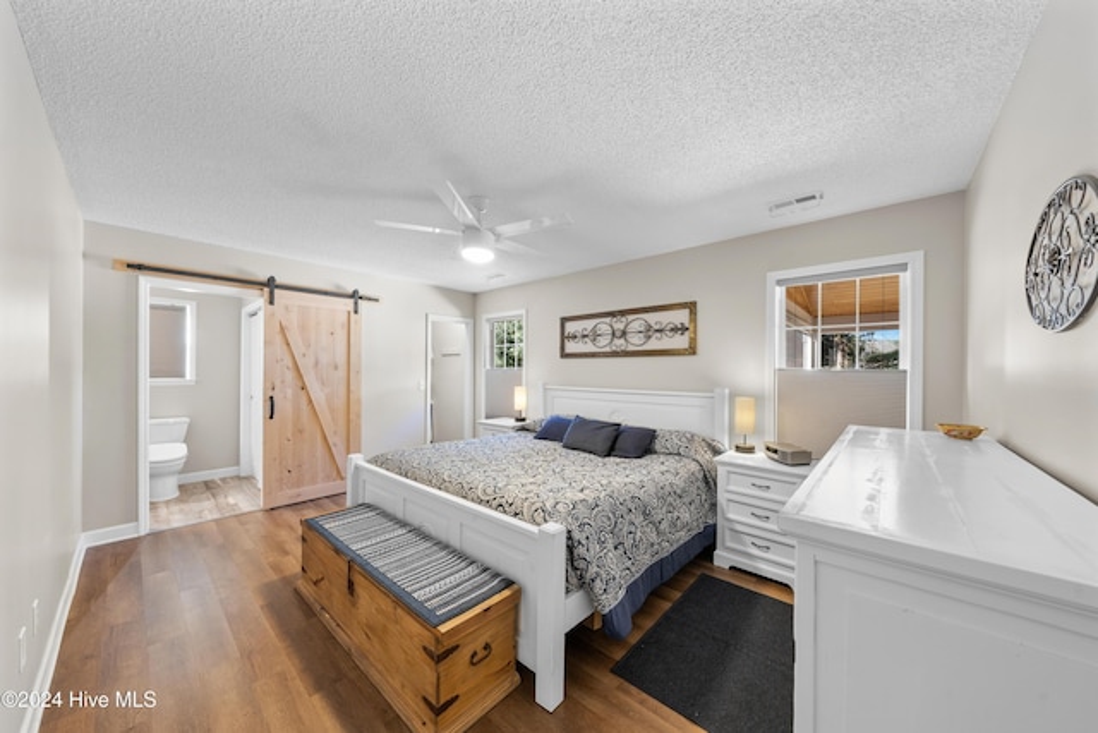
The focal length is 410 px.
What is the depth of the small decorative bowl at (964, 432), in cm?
181.9
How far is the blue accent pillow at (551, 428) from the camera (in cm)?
405.5
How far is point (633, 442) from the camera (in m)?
3.31
